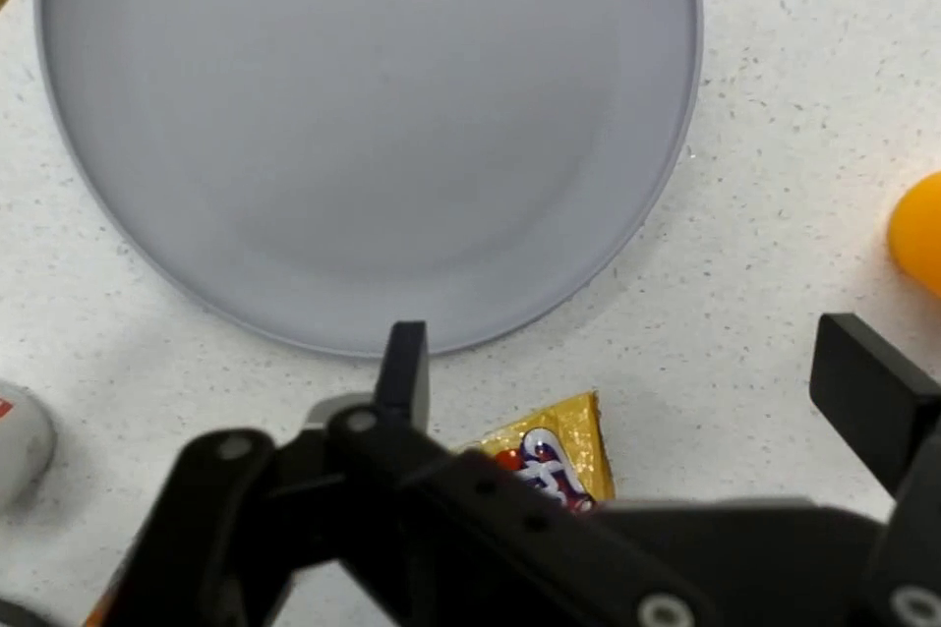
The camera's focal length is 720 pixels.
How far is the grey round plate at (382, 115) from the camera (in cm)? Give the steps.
Actual size ≈ 26.0 cm
Opposite edges: (63, 138), (684, 138)
Apparent size = 684 - 63 = 621 px
Distance = focal length * actual size / apparent size = 720 * 26.0 / 621 = 30.1 cm
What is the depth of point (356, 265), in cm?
33.1
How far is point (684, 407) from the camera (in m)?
0.372
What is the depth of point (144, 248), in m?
0.310
